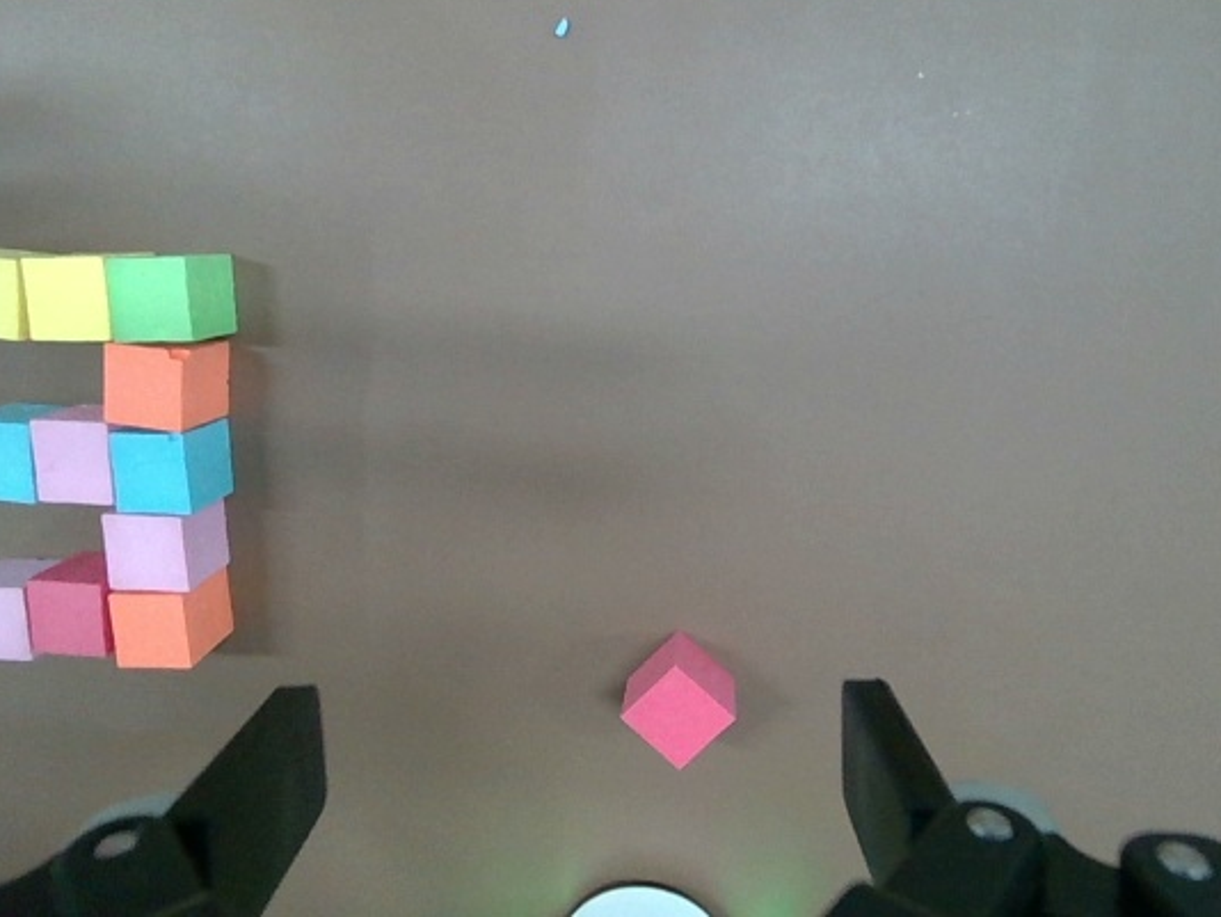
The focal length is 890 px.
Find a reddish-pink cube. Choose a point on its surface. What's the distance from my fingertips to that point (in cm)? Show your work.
Where the fingertips would meet: at (585, 693), depth: about 16.4 cm
Reddish-pink cube: at (72, 591), depth: about 66.3 cm
Ahead = object depth - fingertip depth = 66.3 - 16.4 = 49.9 cm
Right of the fingertips: about -42.1 cm
Down from the fingertips: about 10.6 cm
Straight-line distance = sqrt(ahead^2 + right^2 + down^2) = sqrt(49.9^2 + (-42.1)^2 + 10.6^2) = 66.1 cm
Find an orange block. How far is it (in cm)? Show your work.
Position in the image: (163, 630)
Opposite edges: (166, 593), (181, 669)
Apparent size = sqrt((181 - 166)^2 + (669 - 593)^2) = 77 px
Real size: about 6.1 cm
Depth = focal length * real size / apparent size = 890 * 6.1 / 77 = 70.5 cm
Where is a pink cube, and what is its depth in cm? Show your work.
Position in the image: (680, 689)
Opposite edges: (644, 737), (716, 664)
Apparent size = sqrt((716 - 644)^2 + (737 - 664)^2) = 103 px
Real size: about 7.6 cm
Depth = focal length * real size / apparent size = 890 * 7.6 / 103 = 65.7 cm
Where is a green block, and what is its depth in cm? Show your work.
Position in the image: (177, 298)
Opposite edges: (171, 257), (173, 340)
Apparent size = sqrt((173 - 171)^2 + (340 - 257)^2) = 83 px
Real size: about 5.7 cm
Depth = focal length * real size / apparent size = 890 * 5.7 / 83 = 61.1 cm
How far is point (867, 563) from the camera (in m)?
0.67
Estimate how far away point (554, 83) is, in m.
0.62
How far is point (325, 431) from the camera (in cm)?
68.7
